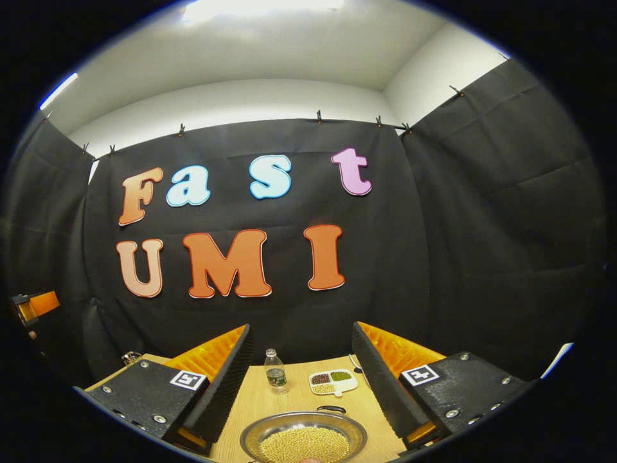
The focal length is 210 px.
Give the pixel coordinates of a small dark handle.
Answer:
(331,408)

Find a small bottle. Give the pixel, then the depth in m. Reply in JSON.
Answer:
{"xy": [274, 372], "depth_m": 0.464}

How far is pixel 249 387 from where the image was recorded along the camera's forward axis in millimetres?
500

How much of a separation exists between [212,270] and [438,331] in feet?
3.72

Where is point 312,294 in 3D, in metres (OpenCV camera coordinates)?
(0.020, 0.302, 0.827)

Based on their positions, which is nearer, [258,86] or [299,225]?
[299,225]

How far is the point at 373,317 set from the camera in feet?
2.76

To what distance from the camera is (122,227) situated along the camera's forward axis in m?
0.73

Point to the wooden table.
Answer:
(259, 402)

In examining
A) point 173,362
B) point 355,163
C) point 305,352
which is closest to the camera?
point 173,362

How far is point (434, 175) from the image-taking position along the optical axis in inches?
35.46

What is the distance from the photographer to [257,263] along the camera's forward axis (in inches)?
31.25

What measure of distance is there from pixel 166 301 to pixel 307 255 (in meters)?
0.69

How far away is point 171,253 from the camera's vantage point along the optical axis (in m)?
0.74

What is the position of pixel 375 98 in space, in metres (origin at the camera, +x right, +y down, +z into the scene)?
(0.552, -1.216, 1.261)

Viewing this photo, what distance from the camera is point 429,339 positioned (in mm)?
809

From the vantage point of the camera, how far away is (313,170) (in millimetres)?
939

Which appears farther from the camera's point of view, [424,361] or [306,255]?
[306,255]

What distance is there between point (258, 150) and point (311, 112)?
514mm

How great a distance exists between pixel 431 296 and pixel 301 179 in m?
0.94

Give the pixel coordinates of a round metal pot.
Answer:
(304, 440)
